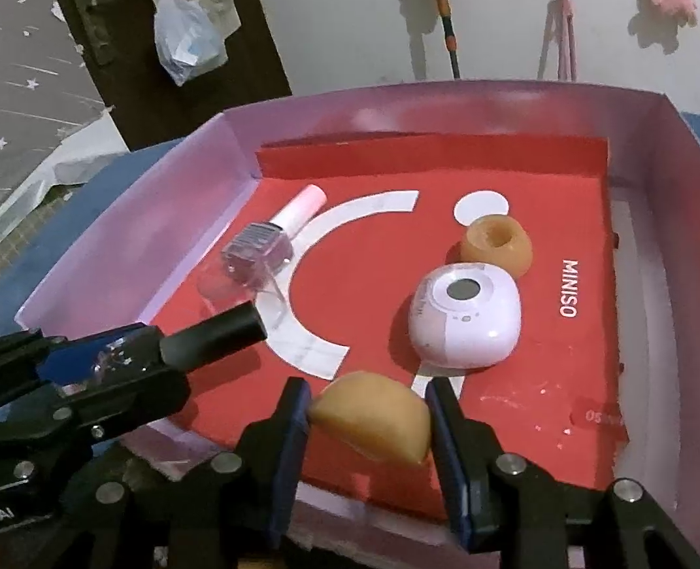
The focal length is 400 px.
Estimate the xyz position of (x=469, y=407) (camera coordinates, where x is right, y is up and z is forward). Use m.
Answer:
(0.046, -0.048, 0.146)

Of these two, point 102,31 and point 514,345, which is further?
point 102,31

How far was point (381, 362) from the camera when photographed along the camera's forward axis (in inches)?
6.89

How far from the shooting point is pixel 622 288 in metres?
0.159

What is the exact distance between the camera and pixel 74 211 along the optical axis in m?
0.471

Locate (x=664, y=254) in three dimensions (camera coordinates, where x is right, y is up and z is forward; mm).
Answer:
(162, 16, 160)

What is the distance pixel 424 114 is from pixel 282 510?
0.756ft

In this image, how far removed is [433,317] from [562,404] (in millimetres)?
62

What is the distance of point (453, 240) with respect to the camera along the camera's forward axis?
0.216m

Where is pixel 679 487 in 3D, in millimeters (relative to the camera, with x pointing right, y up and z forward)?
(117, -73, 92)

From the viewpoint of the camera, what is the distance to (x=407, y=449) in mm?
95

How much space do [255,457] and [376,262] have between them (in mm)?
152

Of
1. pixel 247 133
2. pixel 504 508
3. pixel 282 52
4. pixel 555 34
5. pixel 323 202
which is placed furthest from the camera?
pixel 282 52

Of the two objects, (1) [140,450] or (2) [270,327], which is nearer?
(1) [140,450]

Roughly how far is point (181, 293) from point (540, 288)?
0.216 m

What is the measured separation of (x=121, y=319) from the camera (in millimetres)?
235

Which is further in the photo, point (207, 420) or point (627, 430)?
point (207, 420)

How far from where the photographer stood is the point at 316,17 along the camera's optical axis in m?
1.237

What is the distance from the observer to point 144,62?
2.803 feet

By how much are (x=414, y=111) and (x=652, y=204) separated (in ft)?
0.519

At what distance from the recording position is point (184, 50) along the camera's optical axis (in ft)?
2.850

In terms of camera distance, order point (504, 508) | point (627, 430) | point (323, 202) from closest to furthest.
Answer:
point (504, 508) → point (627, 430) → point (323, 202)

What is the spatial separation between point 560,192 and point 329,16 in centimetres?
138.2
